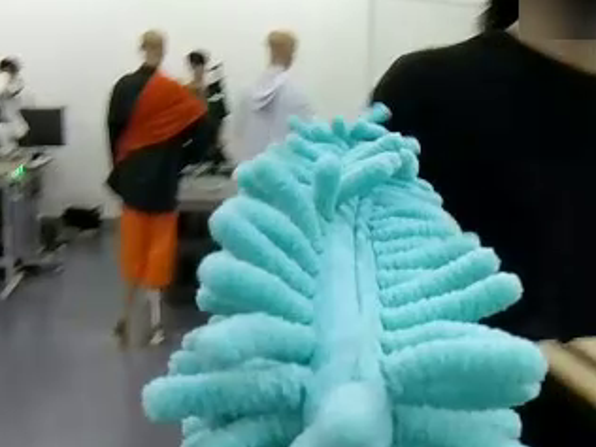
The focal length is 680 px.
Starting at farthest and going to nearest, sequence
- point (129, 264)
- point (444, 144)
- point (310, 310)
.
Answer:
point (129, 264) → point (444, 144) → point (310, 310)

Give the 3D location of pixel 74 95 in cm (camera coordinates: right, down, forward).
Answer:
(-187.2, -107.7, 546.4)

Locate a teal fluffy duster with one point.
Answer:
(346, 372)

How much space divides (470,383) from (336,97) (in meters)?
6.06

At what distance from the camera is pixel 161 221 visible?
3.41 meters

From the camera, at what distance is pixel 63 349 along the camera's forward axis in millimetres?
3382

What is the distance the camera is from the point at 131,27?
5450 mm

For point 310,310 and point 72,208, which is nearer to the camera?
point 310,310

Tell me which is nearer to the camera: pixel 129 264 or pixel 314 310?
pixel 314 310

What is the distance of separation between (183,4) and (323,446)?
5.81m

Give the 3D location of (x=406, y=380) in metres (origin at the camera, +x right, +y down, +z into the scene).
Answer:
(0.016, 0.023, 0.096)

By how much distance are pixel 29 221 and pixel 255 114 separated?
230.1 centimetres

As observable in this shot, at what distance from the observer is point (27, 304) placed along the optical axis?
400.2 centimetres

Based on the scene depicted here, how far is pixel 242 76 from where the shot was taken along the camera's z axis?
5.77 metres

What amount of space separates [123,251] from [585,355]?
325.8 cm

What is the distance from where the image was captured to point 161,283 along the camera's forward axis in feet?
11.40

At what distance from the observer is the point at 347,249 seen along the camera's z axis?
13.4 centimetres

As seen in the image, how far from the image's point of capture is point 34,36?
527.9cm
